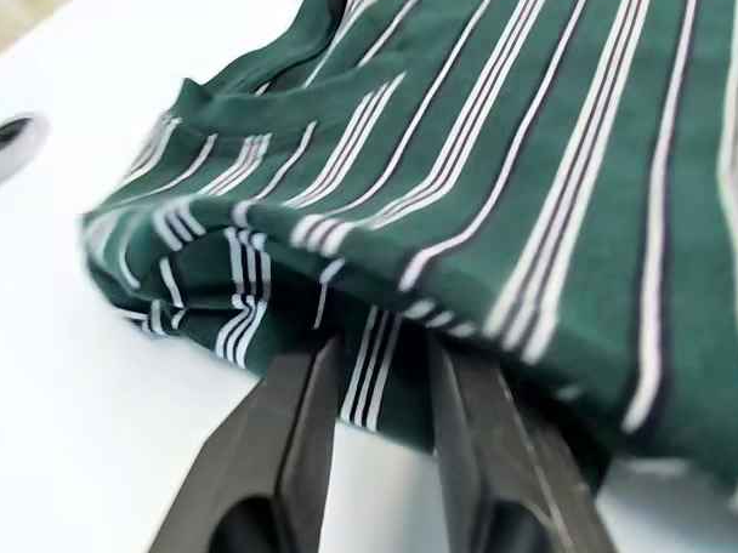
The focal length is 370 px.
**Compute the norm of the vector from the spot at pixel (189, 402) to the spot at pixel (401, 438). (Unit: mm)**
70

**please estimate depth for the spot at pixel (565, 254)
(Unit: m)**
0.095

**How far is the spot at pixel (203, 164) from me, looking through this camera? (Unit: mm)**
155

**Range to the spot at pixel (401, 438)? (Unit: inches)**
3.6

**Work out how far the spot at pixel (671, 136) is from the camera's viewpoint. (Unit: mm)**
118

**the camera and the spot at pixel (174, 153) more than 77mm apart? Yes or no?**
yes

